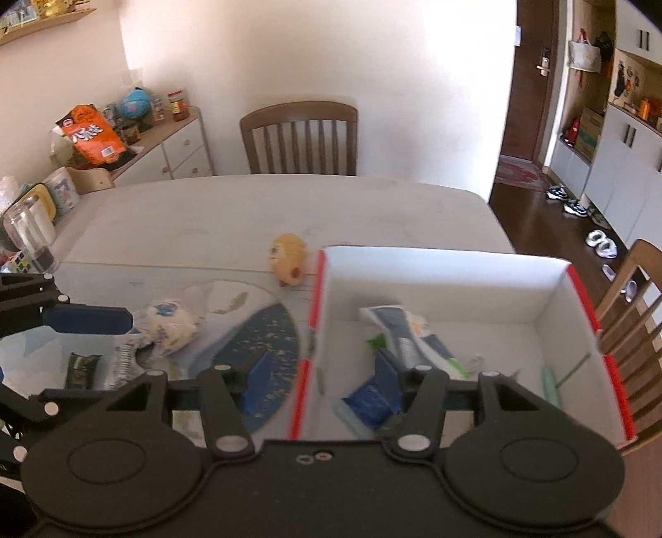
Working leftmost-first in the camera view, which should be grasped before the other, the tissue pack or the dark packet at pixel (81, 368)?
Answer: the dark packet
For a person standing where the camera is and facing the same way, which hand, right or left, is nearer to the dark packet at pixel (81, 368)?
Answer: left
